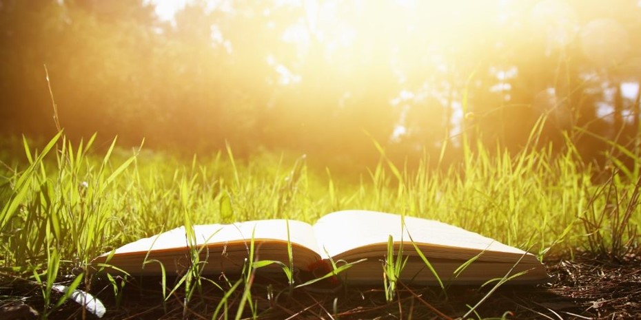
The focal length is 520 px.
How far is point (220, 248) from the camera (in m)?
0.321
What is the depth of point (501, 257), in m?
0.326
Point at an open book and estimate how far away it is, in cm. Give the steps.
Location: (335, 248)
Endpoints: (100, 255), (542, 265)
Size in the image = sqrt((542 - 100)^2 + (265 - 255)^2) = 442 px
Physical size: about 28.0 cm
Distance from the camera = focal length * physical size / size in the image = 520 * 28.0 / 442 = 32.9 cm
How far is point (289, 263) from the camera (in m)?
0.313
